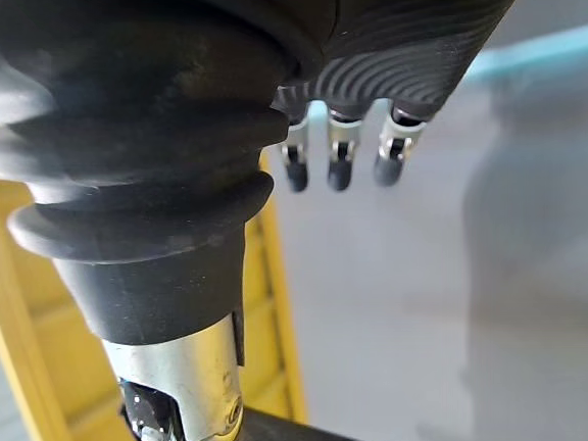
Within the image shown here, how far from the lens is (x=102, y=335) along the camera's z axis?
0.074 m

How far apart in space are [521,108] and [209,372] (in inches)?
17.70

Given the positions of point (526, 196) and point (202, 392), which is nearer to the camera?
point (202, 392)

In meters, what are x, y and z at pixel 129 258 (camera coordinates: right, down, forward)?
(-0.031, 0.007, 0.058)

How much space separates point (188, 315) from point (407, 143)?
0.411 ft

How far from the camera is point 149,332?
0.073 meters

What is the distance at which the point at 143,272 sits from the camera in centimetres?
6.6

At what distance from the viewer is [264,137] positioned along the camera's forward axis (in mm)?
66

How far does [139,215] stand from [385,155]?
135mm

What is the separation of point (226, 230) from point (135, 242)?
0.057 feet

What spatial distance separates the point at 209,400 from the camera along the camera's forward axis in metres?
0.085

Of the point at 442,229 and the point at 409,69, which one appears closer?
the point at 409,69

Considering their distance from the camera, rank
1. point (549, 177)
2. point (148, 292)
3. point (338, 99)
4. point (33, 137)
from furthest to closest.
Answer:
point (549, 177) > point (338, 99) > point (148, 292) > point (33, 137)

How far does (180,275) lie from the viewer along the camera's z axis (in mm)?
69

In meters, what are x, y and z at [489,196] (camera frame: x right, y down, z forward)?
(0.262, -0.032, 0.411)

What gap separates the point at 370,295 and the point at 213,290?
49.5cm

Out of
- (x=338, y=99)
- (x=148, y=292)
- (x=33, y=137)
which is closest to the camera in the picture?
(x=33, y=137)

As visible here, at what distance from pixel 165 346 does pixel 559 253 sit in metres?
0.476

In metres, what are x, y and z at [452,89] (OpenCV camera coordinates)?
(0.050, -0.041, 0.097)

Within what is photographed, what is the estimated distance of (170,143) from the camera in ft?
0.165

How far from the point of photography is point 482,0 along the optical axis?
6.0cm

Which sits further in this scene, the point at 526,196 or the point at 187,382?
the point at 526,196

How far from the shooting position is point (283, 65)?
0.201 feet
